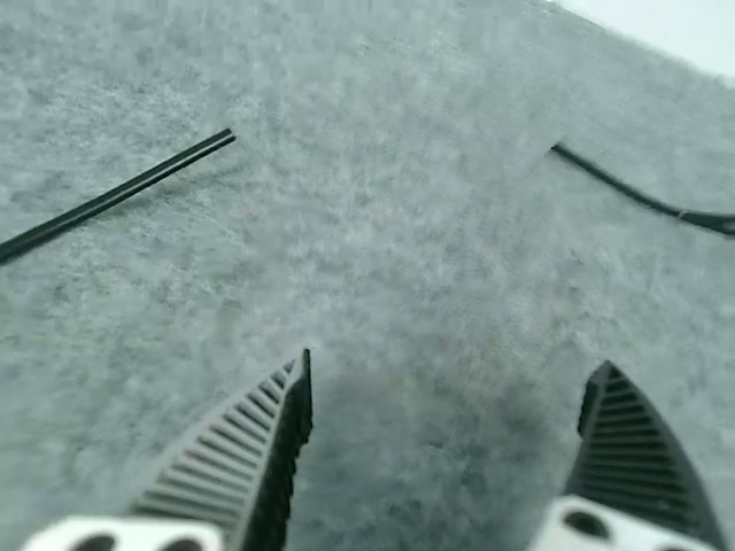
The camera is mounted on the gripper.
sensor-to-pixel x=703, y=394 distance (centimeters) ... 19
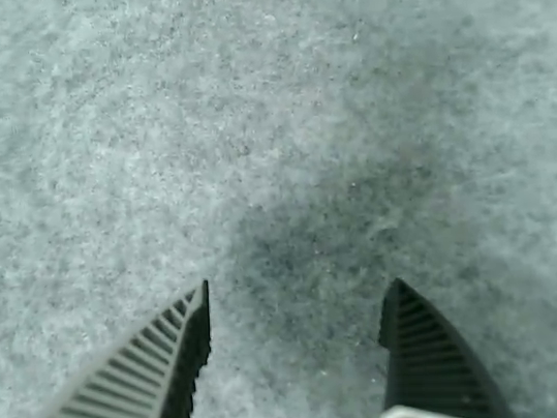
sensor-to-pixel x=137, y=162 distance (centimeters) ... 14
